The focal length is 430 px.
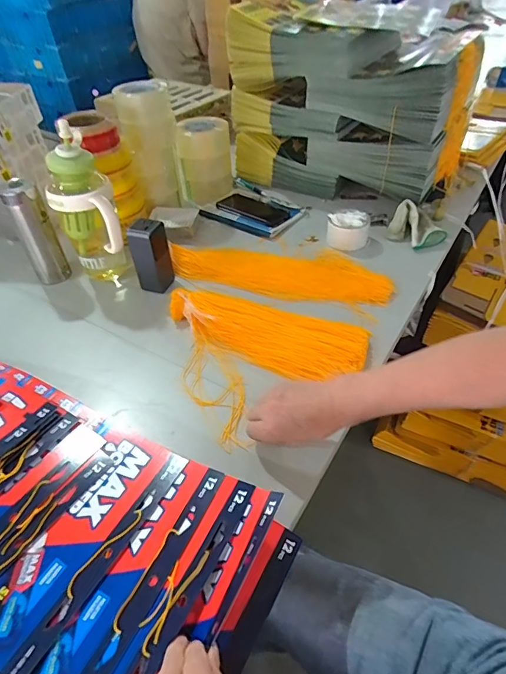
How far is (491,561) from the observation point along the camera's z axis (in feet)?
3.815

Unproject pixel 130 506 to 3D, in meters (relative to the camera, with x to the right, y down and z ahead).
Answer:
(-0.124, 0.171, 0.431)

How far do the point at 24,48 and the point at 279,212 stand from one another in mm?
1464

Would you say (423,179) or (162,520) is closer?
(162,520)

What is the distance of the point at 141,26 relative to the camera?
1.784 metres

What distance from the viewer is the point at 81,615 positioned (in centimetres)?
36.7

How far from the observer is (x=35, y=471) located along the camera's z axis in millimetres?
463

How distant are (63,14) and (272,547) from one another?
1962 millimetres

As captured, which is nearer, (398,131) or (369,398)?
(369,398)

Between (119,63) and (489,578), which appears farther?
(119,63)

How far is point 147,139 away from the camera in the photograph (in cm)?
87.7

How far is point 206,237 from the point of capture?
93.3 centimetres

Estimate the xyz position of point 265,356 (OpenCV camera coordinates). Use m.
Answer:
(0.019, 0.030, 0.653)

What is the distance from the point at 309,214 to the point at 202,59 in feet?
4.251

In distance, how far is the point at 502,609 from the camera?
111.6 centimetres

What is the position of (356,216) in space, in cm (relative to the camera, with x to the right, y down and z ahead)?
(20.5, -24.0, 85.0)

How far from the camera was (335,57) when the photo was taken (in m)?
0.834

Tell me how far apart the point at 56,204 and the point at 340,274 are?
1.646ft

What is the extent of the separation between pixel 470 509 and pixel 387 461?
0.829 feet

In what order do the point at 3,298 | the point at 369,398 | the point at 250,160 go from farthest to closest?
the point at 250,160, the point at 3,298, the point at 369,398

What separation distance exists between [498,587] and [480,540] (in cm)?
11.5

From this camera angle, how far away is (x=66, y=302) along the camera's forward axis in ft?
2.559

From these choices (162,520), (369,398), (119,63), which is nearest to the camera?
(162,520)
